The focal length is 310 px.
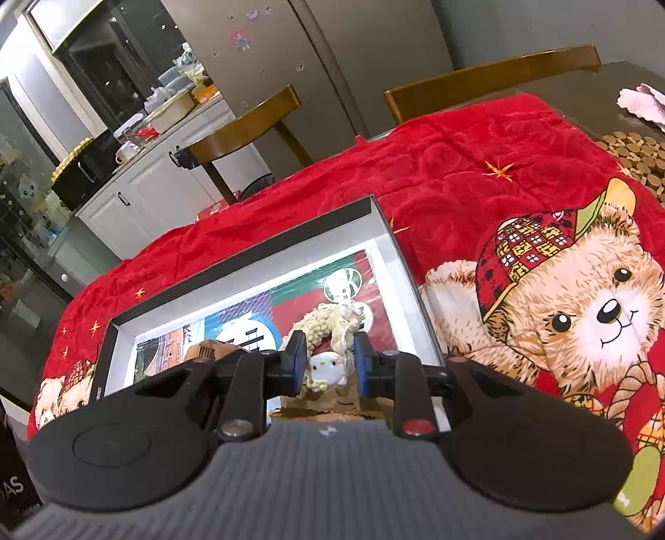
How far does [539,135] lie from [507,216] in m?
0.124

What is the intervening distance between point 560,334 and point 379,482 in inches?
6.27

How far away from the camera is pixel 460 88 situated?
1.438 feet

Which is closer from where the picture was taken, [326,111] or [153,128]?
[326,111]

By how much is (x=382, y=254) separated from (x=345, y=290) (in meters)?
0.038

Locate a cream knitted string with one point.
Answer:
(333, 320)

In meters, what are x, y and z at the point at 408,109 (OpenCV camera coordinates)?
(0.124, -0.241, 0.429)

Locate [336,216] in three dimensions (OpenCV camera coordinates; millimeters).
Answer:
(6, -37, 239)

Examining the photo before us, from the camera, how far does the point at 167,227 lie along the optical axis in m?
1.772

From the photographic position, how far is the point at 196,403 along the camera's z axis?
0.218 ft

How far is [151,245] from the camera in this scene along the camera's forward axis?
0.443 m

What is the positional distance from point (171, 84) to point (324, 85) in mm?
1017

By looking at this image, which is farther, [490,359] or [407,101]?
[407,101]

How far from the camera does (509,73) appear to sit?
1.393 feet

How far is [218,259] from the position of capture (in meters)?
0.339

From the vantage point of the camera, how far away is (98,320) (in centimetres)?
40.7

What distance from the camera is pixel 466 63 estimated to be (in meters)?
1.007
